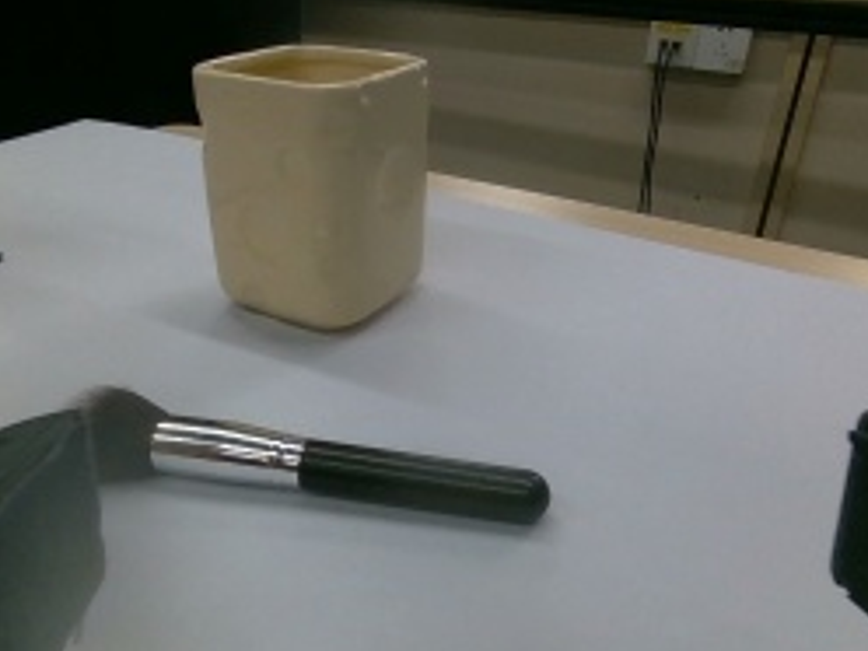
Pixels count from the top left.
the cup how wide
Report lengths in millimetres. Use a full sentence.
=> For the cup, the width is 97 mm.
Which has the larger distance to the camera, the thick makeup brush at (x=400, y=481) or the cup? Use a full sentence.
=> Of the thick makeup brush at (x=400, y=481) and the cup, the one sitting further away is the cup.
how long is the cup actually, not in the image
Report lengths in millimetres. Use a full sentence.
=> The overall length of the cup works out to 136 mm.
